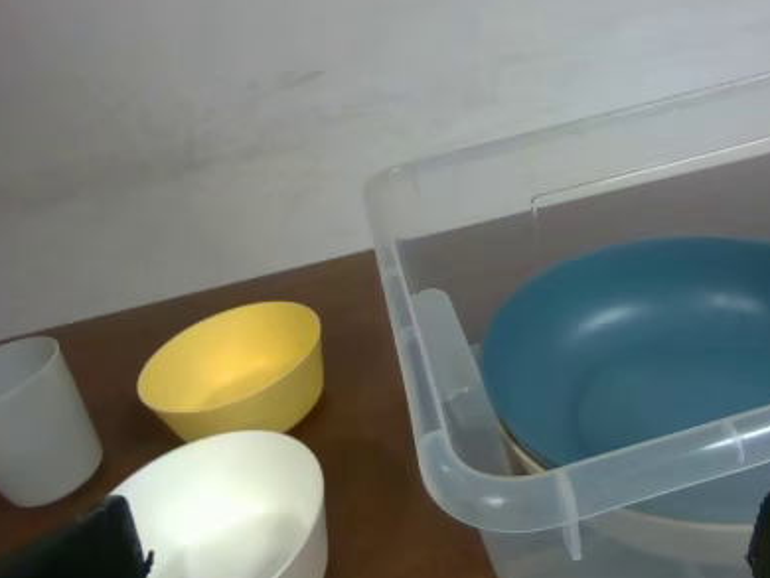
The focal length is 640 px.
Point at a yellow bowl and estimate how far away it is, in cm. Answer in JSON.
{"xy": [235, 375], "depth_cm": 44.6}
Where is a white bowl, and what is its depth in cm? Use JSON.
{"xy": [226, 498], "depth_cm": 33.9}
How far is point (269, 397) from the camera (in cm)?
37.4
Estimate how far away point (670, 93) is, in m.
0.601
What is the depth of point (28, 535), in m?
0.372
